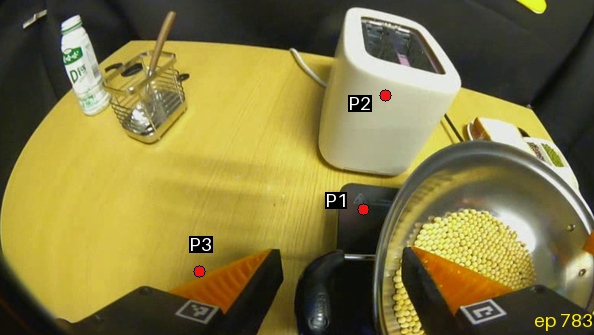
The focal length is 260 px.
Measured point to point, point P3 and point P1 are 0.181 m apart.
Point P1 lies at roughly 0.229 m from the camera.
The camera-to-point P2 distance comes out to 0.202 m.
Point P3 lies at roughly 0.226 m from the camera.
